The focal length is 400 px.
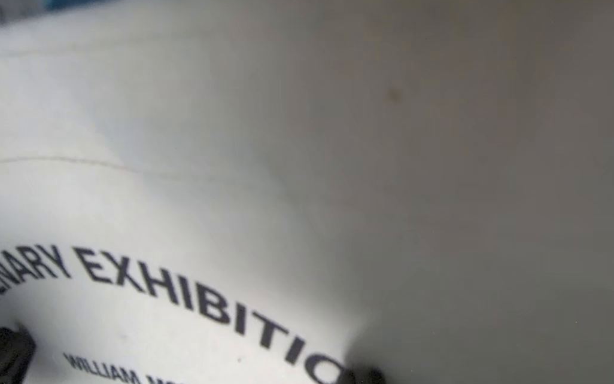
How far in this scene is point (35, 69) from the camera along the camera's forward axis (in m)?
0.091

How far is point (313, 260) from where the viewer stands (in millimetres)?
87

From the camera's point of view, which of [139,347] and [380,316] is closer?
[380,316]

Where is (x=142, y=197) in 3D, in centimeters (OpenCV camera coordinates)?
(-3.6, 0.1, 9.6)

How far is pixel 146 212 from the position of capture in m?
0.099

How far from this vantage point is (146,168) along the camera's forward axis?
0.091 meters

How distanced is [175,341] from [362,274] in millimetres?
65

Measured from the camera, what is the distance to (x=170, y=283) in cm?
10.9

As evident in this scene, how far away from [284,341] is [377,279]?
0.033 metres

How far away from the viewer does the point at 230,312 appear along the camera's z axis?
0.347 feet

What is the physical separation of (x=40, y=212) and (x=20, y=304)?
4.8 centimetres

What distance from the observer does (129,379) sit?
14.4 centimetres

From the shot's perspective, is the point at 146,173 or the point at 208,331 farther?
the point at 208,331

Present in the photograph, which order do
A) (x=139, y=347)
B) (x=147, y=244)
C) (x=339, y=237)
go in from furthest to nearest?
(x=139, y=347), (x=147, y=244), (x=339, y=237)

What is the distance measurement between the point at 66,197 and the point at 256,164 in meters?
0.055

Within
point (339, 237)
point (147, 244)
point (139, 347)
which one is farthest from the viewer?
point (139, 347)

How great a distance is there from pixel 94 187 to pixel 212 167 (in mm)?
34

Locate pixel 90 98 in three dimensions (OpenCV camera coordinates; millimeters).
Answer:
(-43, -18, 88)

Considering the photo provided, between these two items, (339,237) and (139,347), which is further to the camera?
(139,347)

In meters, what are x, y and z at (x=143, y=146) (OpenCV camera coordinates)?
(-0.033, -0.009, 0.088)

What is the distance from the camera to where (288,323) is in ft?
0.326

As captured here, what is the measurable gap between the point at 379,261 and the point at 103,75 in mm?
64

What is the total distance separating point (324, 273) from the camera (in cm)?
8.8
